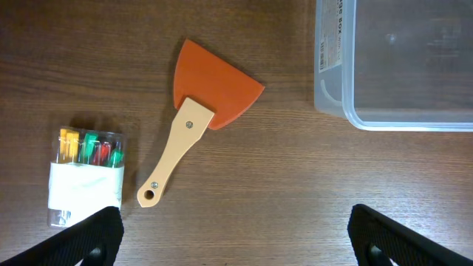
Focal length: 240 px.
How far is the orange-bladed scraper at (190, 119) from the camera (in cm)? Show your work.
Physical size ≈ 17.6 cm
Endpoints: (139, 202), (226, 62)
Apparent size = √((226 − 139)² + (202 − 62)²) = 165 px
Distance from the camera = focal length × physical size ÷ apparent size = 240 × 17.6 ÷ 165 = 25.6 cm
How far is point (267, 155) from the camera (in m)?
0.27
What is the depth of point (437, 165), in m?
0.28
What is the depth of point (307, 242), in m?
0.29
